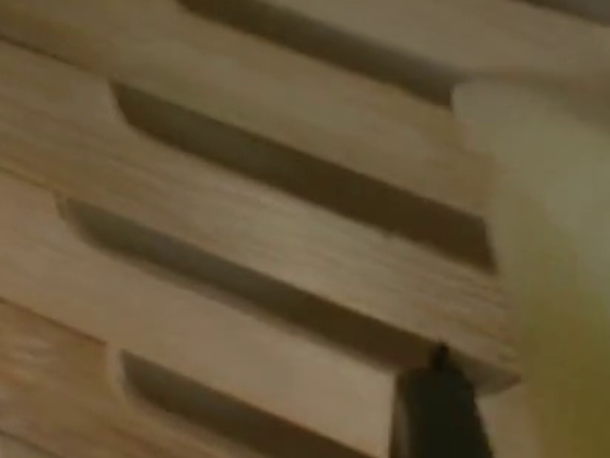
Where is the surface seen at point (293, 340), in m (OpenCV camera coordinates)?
(-0.001, 0.012, 0.147)

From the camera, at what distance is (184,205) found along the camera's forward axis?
0.15m

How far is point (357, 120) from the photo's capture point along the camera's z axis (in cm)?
14.4

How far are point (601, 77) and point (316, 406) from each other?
0.04 metres

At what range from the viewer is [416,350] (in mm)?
144

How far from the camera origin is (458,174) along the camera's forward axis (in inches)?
5.55

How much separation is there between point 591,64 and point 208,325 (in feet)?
0.16

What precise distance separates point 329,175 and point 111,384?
0.112 feet

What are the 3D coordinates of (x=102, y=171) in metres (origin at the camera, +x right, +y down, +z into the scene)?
(-0.023, -0.006, 0.149)

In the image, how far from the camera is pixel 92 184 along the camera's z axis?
5.87 inches

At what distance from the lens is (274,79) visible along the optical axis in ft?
0.48

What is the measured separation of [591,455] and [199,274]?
4.6cm

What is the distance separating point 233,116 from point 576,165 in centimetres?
3.7

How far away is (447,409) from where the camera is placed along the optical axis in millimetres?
105

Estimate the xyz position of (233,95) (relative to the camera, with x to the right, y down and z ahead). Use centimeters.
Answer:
(-0.8, -1.5, 14.6)

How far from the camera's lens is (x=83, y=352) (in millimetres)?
150

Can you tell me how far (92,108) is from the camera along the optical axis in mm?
149
